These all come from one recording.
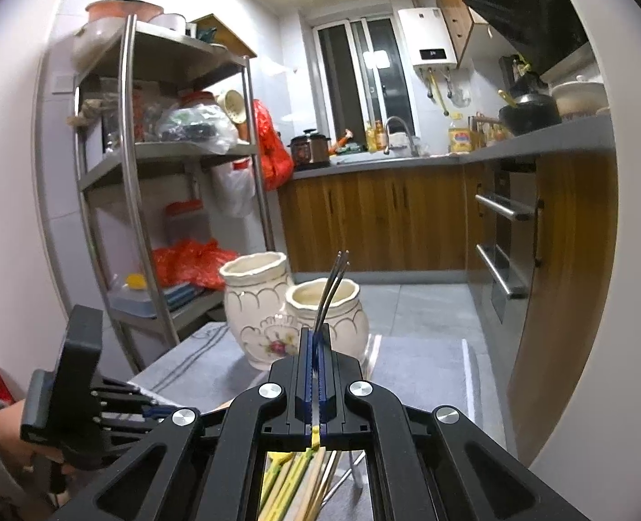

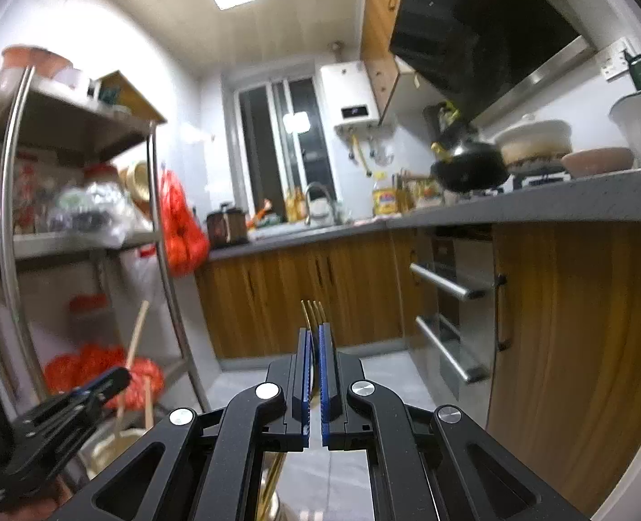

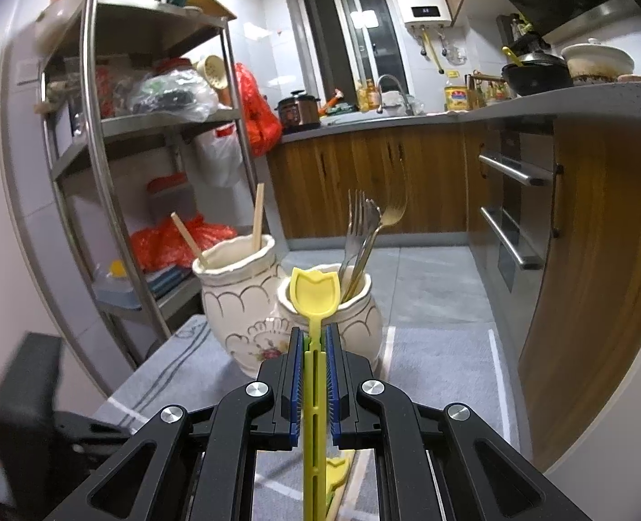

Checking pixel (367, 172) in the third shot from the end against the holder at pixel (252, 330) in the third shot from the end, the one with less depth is the holder at pixel (252, 330) in the third shot from the end.
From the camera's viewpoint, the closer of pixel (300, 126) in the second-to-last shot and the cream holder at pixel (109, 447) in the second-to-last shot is the cream holder at pixel (109, 447) in the second-to-last shot.
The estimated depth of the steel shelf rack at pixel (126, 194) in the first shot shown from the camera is 50 cm.
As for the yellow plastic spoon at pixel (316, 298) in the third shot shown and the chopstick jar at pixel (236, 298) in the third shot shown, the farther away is the chopstick jar.
